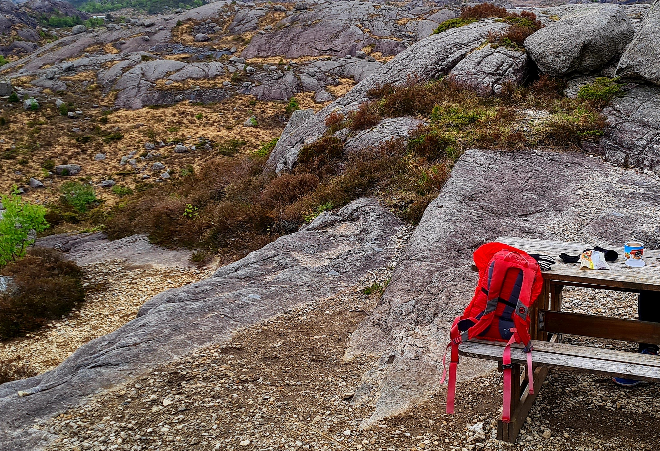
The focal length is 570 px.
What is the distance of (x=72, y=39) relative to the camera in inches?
2320

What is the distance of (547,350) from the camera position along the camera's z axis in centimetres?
566

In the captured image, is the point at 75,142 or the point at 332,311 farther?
the point at 75,142

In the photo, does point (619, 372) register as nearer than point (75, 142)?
Yes

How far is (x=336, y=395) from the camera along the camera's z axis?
7313 mm

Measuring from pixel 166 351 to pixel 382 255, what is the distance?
451 centimetres

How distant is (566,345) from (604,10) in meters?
14.6

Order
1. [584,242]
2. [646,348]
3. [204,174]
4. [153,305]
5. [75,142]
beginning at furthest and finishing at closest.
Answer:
1. [75,142]
2. [204,174]
3. [153,305]
4. [584,242]
5. [646,348]

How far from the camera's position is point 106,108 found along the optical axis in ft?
128

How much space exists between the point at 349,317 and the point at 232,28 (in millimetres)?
57814

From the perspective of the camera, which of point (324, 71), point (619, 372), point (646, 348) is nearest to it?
point (619, 372)

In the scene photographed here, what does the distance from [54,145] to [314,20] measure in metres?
34.0

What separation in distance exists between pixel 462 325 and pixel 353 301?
407 centimetres

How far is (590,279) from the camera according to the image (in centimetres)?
596

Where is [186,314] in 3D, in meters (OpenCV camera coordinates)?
(-2.40, 1.47, 9.53)

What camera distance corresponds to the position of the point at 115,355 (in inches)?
330

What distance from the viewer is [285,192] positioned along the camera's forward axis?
49.3 feet

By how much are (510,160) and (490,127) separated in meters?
1.63

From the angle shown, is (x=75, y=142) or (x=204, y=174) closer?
(x=204, y=174)

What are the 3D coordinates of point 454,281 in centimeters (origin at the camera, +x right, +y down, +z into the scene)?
(198, 88, 906)

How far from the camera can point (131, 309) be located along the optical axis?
12933mm

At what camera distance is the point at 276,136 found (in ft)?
118

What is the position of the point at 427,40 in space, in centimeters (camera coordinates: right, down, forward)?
(370, -698, 2135)
